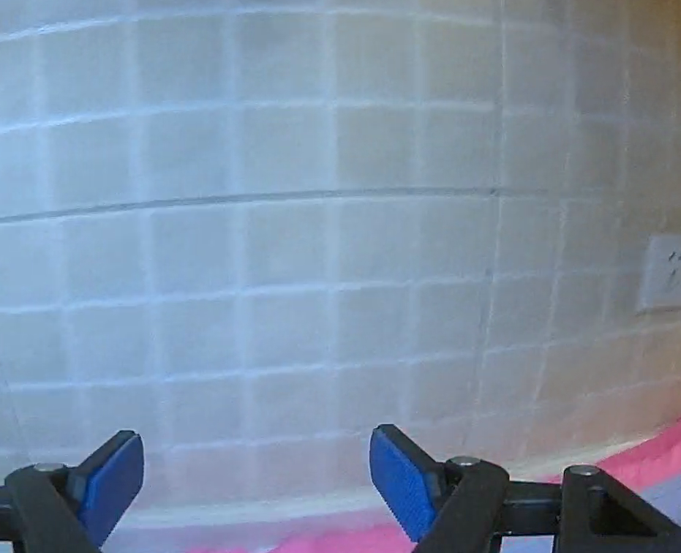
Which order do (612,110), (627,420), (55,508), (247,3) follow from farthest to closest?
1. (627,420)
2. (612,110)
3. (247,3)
4. (55,508)

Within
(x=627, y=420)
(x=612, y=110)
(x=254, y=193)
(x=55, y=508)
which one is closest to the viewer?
(x=55, y=508)

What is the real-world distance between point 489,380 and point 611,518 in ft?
1.510

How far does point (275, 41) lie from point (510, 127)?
0.209 meters

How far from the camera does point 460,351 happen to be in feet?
1.662

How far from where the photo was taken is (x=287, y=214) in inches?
16.76

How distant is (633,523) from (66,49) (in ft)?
1.380

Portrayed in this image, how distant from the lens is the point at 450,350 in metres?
0.503

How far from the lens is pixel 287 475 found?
1.674 ft

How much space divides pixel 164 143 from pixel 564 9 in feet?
1.200

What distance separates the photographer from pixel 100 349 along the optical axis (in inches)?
16.70

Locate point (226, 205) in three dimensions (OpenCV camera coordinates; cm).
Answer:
(-8.7, -5.5, 41.2)

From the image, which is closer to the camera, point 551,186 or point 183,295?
point 183,295

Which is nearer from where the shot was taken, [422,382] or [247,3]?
[247,3]

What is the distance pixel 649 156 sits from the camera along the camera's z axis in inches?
19.21

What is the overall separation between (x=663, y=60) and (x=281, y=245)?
43.2 cm

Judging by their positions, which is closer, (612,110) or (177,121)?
(177,121)

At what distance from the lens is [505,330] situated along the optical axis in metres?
0.512

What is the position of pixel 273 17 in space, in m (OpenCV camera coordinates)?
(-0.044, -0.194, 0.373)

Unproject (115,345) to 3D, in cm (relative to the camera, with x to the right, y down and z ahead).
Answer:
(-18.7, 5.7, 42.7)

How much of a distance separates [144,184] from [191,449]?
248 millimetres

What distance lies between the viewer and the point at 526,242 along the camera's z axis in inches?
19.08

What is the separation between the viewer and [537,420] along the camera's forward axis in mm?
561
